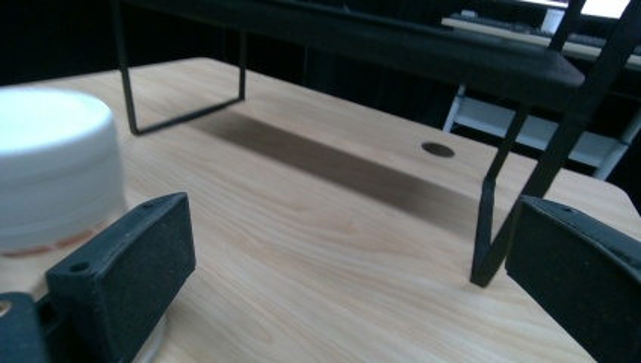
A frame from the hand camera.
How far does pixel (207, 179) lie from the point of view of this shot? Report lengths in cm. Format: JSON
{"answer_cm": 37.3}

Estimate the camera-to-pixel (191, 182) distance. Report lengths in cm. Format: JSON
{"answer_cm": 36.5}

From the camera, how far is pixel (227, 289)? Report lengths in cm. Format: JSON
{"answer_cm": 25.8}

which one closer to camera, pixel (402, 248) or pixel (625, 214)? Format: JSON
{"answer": "pixel (402, 248)"}

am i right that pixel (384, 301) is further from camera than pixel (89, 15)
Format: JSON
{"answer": false}

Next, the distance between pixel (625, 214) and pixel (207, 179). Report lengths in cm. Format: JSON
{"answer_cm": 52.9}

